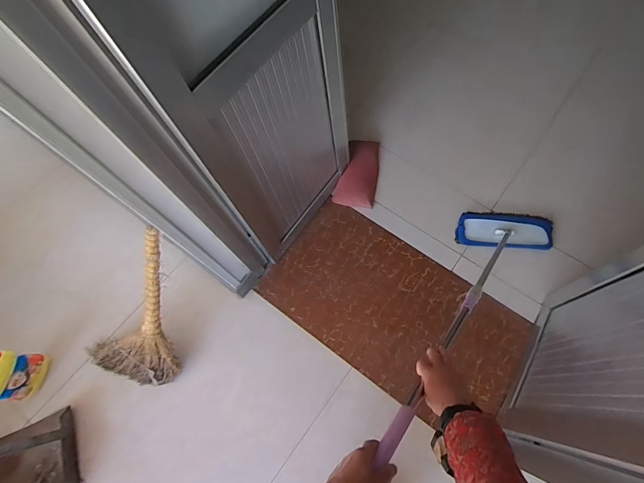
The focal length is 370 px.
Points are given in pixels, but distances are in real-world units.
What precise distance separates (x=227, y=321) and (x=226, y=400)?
291mm

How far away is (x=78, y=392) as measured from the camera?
58.52 inches

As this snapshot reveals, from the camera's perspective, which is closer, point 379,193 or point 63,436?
point 63,436

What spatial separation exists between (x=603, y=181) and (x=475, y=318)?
73.2cm

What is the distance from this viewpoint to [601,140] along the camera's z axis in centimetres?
131.3

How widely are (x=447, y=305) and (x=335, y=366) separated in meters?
0.498

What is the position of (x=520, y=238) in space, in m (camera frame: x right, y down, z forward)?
(0.813, -0.011, 1.414)

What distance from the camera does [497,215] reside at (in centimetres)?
147.6

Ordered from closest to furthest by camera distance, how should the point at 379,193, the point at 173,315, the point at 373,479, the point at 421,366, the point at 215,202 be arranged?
the point at 373,479
the point at 421,366
the point at 215,202
the point at 173,315
the point at 379,193

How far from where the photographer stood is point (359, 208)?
1.645m

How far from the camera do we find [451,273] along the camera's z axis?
1.451 m

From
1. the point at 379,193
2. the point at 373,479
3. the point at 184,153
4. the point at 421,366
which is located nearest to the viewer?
the point at 373,479

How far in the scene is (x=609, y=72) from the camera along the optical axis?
1751mm

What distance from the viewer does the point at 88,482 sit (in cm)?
135.6

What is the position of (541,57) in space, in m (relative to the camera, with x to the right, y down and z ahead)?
(1.362, -1.139, 2.128)

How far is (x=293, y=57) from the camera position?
0.976 m

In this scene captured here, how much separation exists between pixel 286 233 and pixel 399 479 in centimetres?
97.7

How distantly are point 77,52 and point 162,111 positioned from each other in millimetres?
173

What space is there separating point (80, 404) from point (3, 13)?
1.415m

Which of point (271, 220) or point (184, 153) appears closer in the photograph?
point (184, 153)

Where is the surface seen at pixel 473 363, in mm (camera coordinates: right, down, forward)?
(573, 459, 1320)

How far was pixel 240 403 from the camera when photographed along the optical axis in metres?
1.407

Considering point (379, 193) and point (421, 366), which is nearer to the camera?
point (421, 366)
